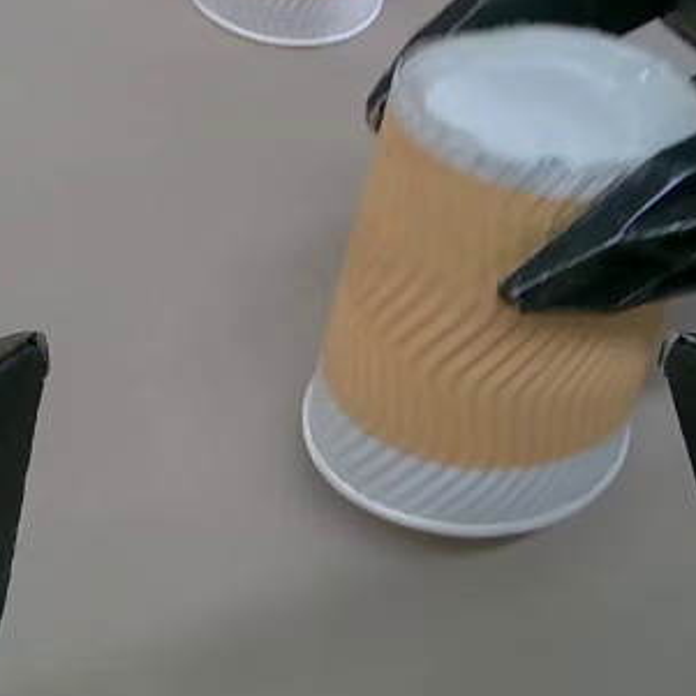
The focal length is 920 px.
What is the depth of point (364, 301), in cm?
17.5
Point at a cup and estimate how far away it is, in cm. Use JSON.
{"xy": [479, 306], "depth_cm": 15.5}
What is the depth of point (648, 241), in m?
0.132
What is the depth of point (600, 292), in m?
0.139
